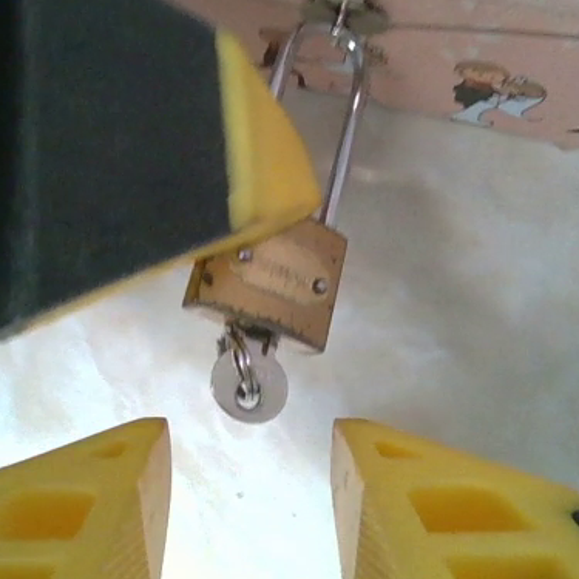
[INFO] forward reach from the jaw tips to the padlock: 3 cm
